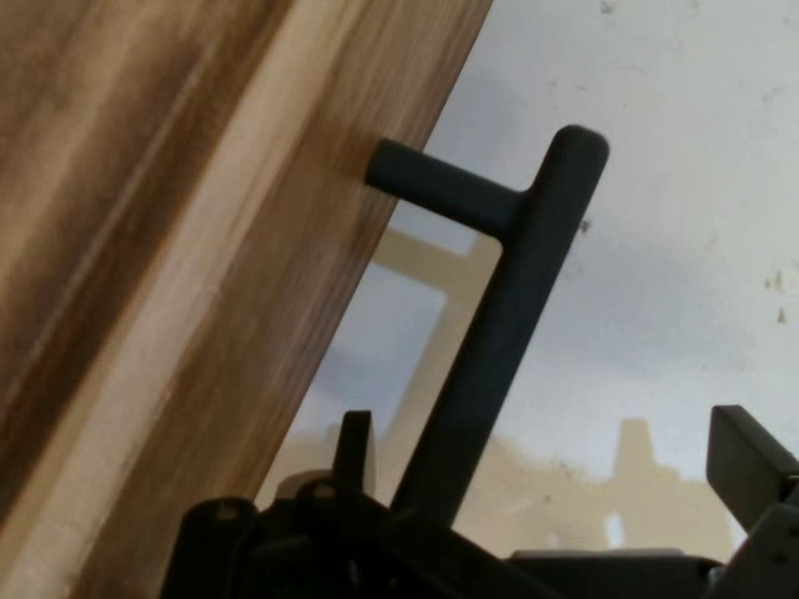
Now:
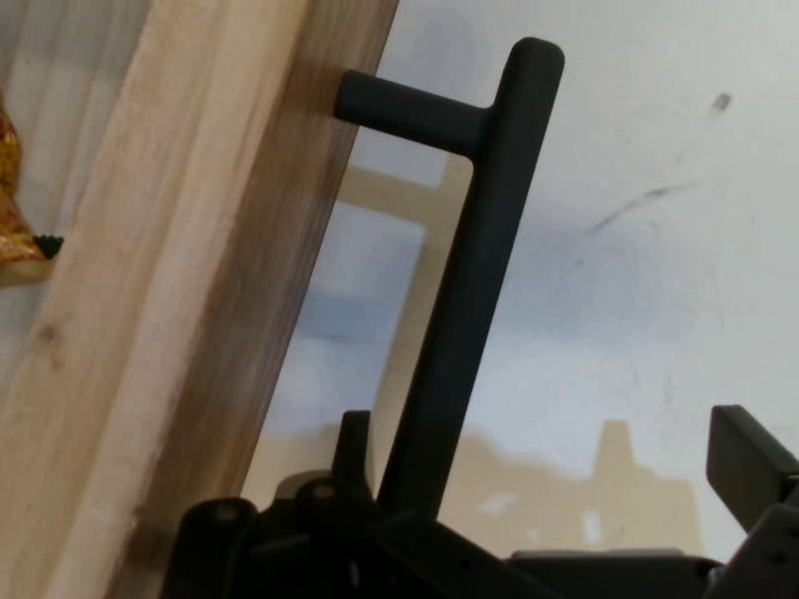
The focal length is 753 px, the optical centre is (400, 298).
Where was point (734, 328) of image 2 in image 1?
out of view
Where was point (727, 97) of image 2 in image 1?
out of view
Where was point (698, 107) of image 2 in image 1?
out of view
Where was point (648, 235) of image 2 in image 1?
out of view
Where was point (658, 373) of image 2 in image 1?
out of view
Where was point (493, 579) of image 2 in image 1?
on the gripper
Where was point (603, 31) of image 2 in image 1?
out of view
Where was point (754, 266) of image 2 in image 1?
out of view
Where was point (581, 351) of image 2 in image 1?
out of view
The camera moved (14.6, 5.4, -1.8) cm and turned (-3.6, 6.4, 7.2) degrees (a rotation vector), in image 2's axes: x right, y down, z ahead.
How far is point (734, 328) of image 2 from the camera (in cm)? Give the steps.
Same point in image 1: out of view, so can't triangulate
Depth by eye ≈ 25.9 cm
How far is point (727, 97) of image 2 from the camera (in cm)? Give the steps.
Same point in image 1: out of view, so can't triangulate
Depth by eye ≈ 27.6 cm
